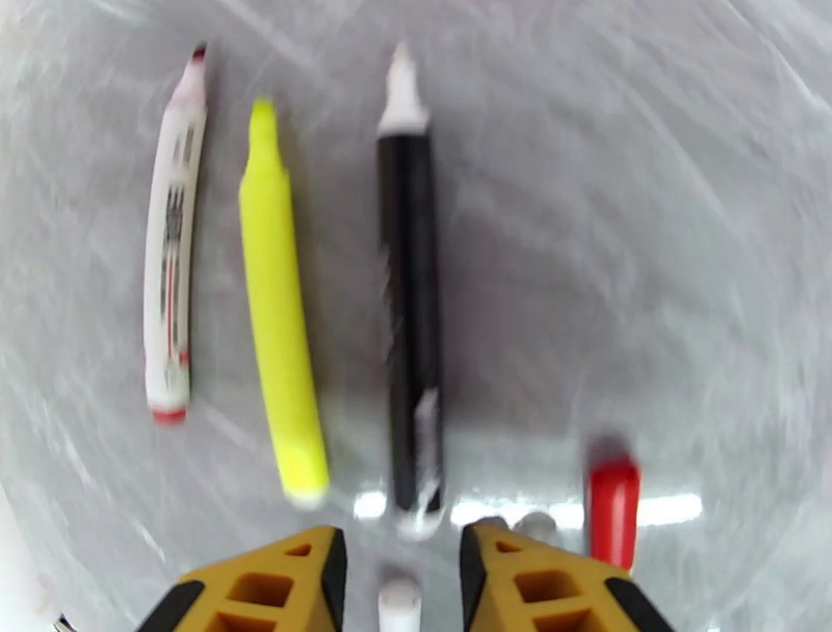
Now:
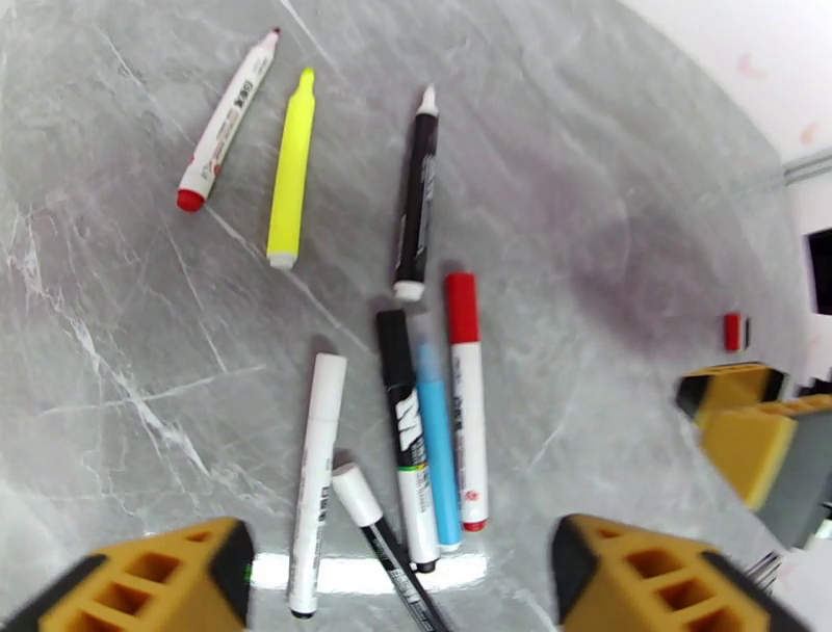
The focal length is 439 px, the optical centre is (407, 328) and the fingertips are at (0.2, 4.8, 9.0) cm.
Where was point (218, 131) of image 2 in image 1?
[160, 305]
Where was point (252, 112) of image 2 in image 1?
[202, 223]
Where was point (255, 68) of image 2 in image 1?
[176, 153]
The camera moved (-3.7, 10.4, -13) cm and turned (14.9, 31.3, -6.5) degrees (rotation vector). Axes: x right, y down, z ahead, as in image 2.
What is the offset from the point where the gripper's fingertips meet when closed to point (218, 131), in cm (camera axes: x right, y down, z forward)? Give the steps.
In image 1: (160, 305)
Lens distortion: small
With the camera's turn undone = (160, 305) rotated by (-14.9, -31.3, 6.5) degrees = (-384, 379)
Shift in x = -384 - 218 = -602 px
Pixels from centre = -384 - 407 = -791 px
Depth = (focal length * move right - pixels from centre * move ahead) / shift = (439 * (-3.7) - (-791) * (-13)) / (-602) = (-1624.3 - 10283) / (-602) = -11907.3 / (-602) = 19.8 cm
Right of the camera ≈ -10.0 cm
Down from the camera ≈ -10.5 cm
From the fingertips = (right, down, depth) - fingertips = (-10.0, -10.5, 19.8) - (0.2, 4.8, 9.0) = (-10.2, -15.3, 10.8) cm
Between the fingers? no
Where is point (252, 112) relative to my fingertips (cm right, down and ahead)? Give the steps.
In image 1: (202, 223)
Lens distortion: small
With the camera's turn undone = (202, 223) rotated by (-14.9, -31.3, 6.5) degrees = (-205, 263)
Shift in x = -205 - 252 = -457 px
Pixels from centre = -205 - 407 = -612 px
Depth = (focal length * move right - pixels from centre * move ahead) / shift = (439 * (-3.7) - (-612) * (-13)) / (-457) = (-1624.3 - 7956) / (-457) = -9580.3 / (-457) = 21.0 cm
Right of the camera ≈ -8.7 cm
Down from the camera ≈ -12.1 cm
From the fingertips = (right, down, depth) - fingertips = (-8.7, -12.1, 21.0) - (0.2, 4.8, 9.0) = (-8.9, -16.9, 12.0) cm
Between the fingers? no
